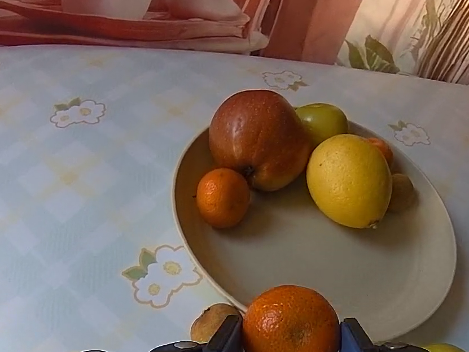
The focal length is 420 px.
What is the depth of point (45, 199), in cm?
24.4
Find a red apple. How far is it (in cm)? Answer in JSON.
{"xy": [258, 138], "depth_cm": 25.6}
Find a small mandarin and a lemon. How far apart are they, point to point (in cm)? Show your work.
Small mandarin: pixel (222, 198), depth ≈ 24.5 cm
Lemon: pixel (348, 181), depth ≈ 25.9 cm
Offset in the image plane ≈ 7.7 cm
Depth offset = 25.9 - 24.5 = 1.4 cm
Straight-line distance = √(offset in the image plane² + depth offset²) = √(7.7² + 1.4²) = 7.8 cm
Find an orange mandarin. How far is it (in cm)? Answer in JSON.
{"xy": [292, 333], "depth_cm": 13.8}
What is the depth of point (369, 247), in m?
0.29
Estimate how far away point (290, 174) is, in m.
0.27
